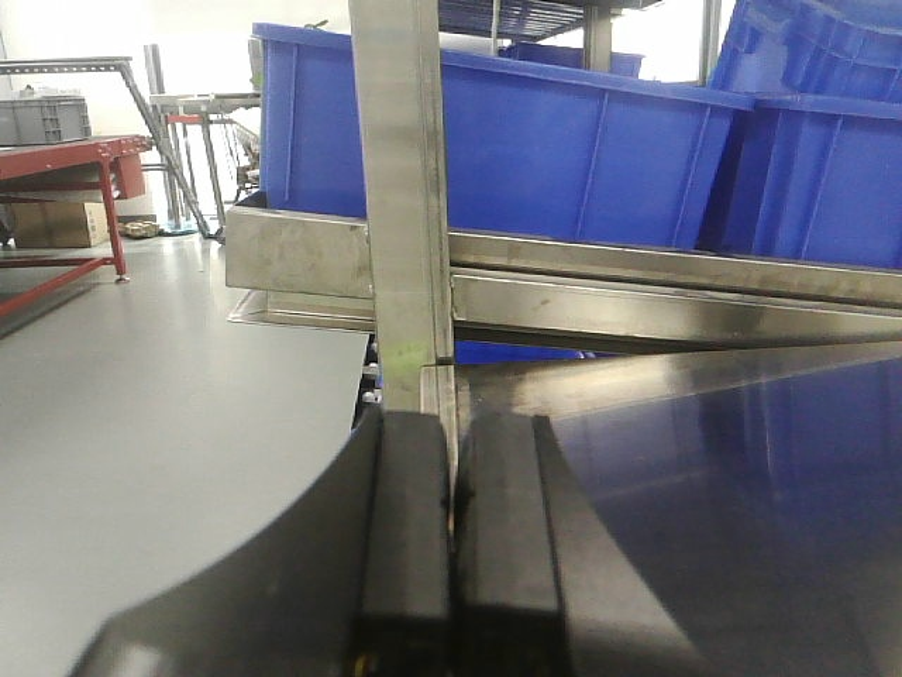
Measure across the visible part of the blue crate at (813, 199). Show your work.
True size ≈ 14.3 cm
Opposite edges: (808, 258), (823, 98)
Size in pixels = √((823 - 808)² + (258 - 98)²) = 161 px
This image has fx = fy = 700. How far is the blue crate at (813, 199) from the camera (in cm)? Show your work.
Distance from the camera = focal length · true size / size in pixels = 700 · 14.3 / 161 = 62.2 cm
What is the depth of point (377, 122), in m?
0.530
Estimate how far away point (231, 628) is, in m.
0.061
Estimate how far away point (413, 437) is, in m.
0.104
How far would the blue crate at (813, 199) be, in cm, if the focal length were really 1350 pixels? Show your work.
Distance from the camera = focal length · true size / size in pixels = 1350 · 14.3 / 161 = 119.9 cm
